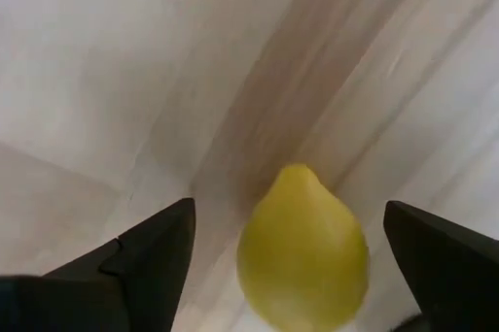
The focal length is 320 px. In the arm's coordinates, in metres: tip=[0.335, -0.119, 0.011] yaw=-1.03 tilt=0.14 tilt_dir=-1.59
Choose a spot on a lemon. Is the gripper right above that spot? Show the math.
Lemon: at (303, 249)
Going straight down, the gripper lands at: (287, 212)
Error right in the image ≈ 0.001 m
Error up in the image ≈ -0.001 m
Image right, in the arm's axes = (cos(yaw), sin(yaw)) = (cos(-1.03), sin(-1.03)) = (0.515, -0.857)
Image up, in the arm's axes = (-sin(yaw), cos(yaw)) = (0.857, 0.515)
Move = error right * image right + error up * image up = 0.001 * (0.515, -0.857) + (-0.001) * (0.857, 0.515) = (0.000, -0.001) m
New position = tip + move = (0.335, -0.119) + (0.000, -0.001) = (0.335, -0.120) m
Distance to move = sqrt(0.000^2 + (-0.001)^2) = 0.001 m
Lined up (within 0.02 m)? 0.001 < 0.02, so yes
